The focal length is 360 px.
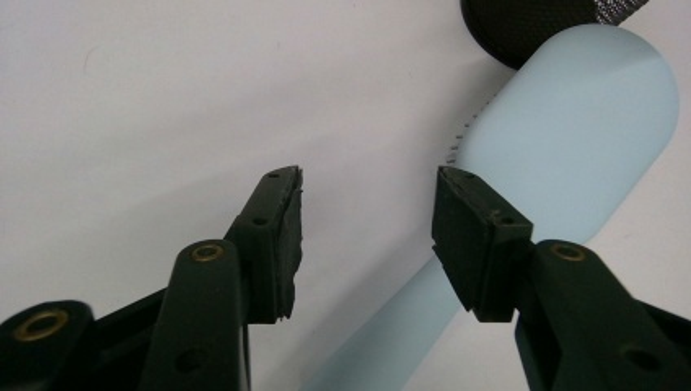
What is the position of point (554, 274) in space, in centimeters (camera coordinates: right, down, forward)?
(3.9, 1.5, 6.5)

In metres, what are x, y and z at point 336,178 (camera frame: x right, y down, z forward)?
(-0.004, -0.009, 0.176)

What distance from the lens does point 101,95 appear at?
0.17m

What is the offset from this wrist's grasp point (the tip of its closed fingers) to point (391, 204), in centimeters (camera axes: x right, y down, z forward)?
(1.3, 0.2, 6.6)

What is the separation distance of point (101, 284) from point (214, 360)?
13.6 centimetres

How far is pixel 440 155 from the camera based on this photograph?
18.7cm

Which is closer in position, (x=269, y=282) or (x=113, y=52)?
(x=269, y=282)

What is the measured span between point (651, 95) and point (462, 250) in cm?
14.0

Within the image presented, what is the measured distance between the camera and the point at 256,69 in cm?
18.4

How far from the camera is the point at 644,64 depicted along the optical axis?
0.517ft

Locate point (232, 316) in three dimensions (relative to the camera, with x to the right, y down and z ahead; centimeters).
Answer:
(-1.8, 2.0, 5.7)

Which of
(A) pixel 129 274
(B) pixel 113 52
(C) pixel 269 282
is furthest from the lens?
(B) pixel 113 52

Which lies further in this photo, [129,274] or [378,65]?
[378,65]

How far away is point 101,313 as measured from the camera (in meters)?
0.15

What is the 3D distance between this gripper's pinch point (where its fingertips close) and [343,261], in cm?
6.4

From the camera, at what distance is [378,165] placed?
0.593 ft

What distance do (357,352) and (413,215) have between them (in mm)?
69

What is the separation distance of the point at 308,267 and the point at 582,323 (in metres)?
0.12

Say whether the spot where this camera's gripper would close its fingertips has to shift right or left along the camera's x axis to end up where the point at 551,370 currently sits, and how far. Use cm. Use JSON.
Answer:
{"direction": "right", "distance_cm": 2.7}

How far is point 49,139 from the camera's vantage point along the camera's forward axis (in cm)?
16.3

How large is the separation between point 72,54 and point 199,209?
0.10m

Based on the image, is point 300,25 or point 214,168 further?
point 300,25

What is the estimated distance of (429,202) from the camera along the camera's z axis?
7.08 inches

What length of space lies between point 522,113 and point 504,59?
64 mm

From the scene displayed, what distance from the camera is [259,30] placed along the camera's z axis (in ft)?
0.62

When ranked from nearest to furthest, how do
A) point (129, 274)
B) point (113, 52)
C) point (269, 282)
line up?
point (269, 282), point (129, 274), point (113, 52)

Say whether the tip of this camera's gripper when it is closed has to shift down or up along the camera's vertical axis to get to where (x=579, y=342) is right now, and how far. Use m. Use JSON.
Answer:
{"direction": "down", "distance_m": 0.020}
